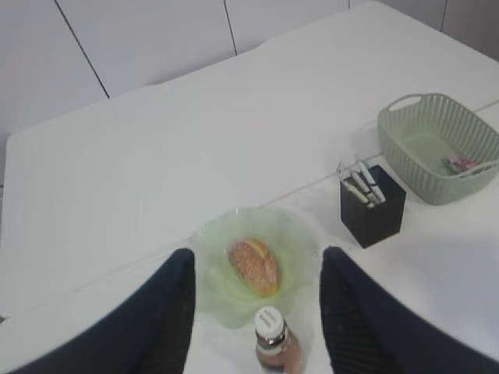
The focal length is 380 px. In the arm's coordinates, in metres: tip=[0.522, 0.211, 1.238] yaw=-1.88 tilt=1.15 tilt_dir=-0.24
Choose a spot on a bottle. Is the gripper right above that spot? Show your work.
Bottle: at (277, 346)
Where the gripper would land: below the picture
Error right in the picture ~ -0.024 m
Error up in the picture ~ 0.107 m
Picture right, in the arm's axes = (cos(yaw), sin(yaw)) = (cos(-1.88), sin(-1.88)) = (-0.304, -0.953)
Picture up, in the arm's axes = (-sin(yaw), cos(yaw)) = (0.953, -0.304)
Move = error right * picture right + error up * picture up = -0.024 * (-0.304, -0.953) + 0.107 * (0.953, -0.304) = (0.109, -0.010) m
Goal = tip + move = (0.522, 0.211) + (0.109, -0.010) = (0.631, 0.201) m
Length of the move = sqrt(0.109**2 + (-0.010)**2) = 0.109 m
Lined up (within 0.02 m)? 0.109 >= 0.02, so no
